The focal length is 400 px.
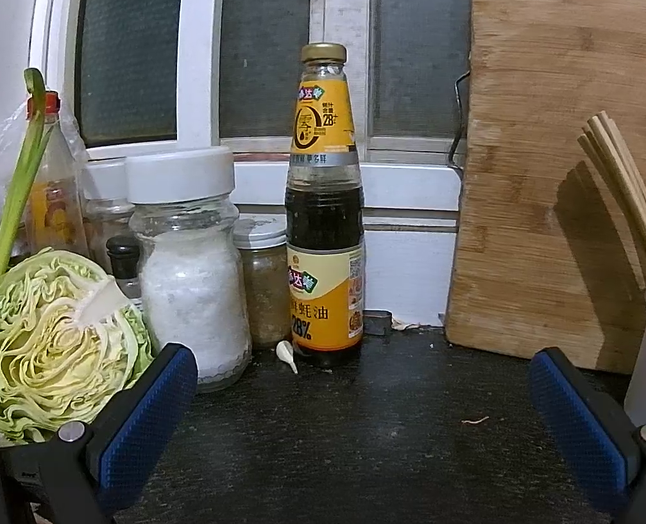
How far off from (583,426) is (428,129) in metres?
0.33

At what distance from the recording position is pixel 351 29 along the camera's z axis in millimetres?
313

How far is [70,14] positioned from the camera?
0.36 m

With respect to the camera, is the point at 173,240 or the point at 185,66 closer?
the point at 173,240

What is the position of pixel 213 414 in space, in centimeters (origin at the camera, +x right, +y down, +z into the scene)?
(-7.8, 10.7, 25.4)

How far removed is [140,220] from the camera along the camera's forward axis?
0.759 feet

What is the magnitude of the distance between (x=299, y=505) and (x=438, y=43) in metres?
0.37

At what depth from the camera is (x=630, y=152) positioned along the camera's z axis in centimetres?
22.1

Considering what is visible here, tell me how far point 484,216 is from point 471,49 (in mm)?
144

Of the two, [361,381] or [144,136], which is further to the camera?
[144,136]

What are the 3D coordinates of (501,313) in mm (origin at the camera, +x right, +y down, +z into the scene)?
(145, 44, 299)

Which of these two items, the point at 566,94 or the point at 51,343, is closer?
the point at 51,343

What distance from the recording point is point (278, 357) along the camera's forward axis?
1.064 ft

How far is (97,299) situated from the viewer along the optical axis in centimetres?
25.1

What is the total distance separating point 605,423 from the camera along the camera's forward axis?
6.4 centimetres

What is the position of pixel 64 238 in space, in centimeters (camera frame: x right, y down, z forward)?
(-26.7, -1.9, 34.3)

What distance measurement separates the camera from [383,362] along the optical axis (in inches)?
12.27

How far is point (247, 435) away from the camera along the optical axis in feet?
0.78

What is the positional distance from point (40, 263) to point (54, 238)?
0.13 metres

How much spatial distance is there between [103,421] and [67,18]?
0.53 metres

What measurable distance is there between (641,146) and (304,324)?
0.30m

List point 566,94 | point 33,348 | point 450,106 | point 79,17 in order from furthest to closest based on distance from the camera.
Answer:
1. point 79,17
2. point 450,106
3. point 566,94
4. point 33,348

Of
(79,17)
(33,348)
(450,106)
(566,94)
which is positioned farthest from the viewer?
(79,17)
